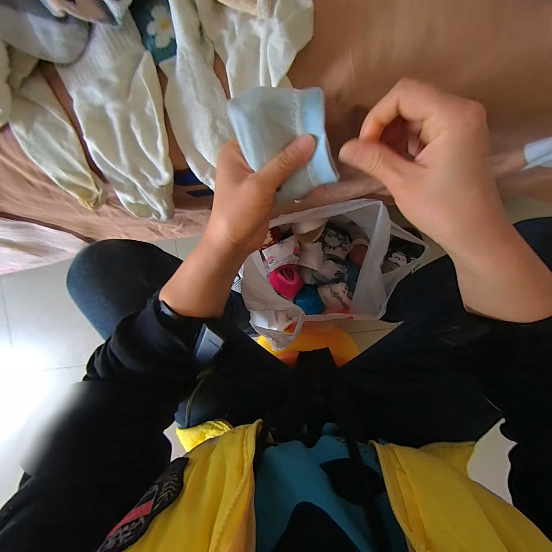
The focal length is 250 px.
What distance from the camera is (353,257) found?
2.052ft

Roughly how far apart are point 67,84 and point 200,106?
4.82 inches

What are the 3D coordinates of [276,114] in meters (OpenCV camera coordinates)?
(0.001, -0.118, 0.181)

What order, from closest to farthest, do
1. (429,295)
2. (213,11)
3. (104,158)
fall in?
(213,11), (104,158), (429,295)

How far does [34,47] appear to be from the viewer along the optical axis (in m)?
0.211

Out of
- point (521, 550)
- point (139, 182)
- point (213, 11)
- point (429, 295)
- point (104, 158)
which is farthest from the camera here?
point (429, 295)

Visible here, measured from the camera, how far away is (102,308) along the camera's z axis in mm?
311

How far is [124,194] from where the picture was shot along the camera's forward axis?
0.296 m

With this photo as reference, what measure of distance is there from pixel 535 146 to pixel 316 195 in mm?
250

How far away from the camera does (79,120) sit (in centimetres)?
23.3

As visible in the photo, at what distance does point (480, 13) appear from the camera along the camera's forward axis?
7.80 inches

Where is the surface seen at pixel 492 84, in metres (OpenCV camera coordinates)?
(0.193, -0.171, 0.220)

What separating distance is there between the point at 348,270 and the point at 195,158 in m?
0.484

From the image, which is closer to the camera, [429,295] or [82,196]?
[82,196]

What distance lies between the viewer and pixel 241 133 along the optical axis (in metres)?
0.187

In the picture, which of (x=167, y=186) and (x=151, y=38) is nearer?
(x=151, y=38)

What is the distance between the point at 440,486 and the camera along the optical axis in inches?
6.17

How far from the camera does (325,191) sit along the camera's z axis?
374 mm

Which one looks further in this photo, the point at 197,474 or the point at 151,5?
the point at 151,5

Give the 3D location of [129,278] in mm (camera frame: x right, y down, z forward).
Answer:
(-185, 4, 312)

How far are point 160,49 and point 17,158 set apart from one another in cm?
18.8

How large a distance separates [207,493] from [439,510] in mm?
137

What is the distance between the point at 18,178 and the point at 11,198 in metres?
0.041
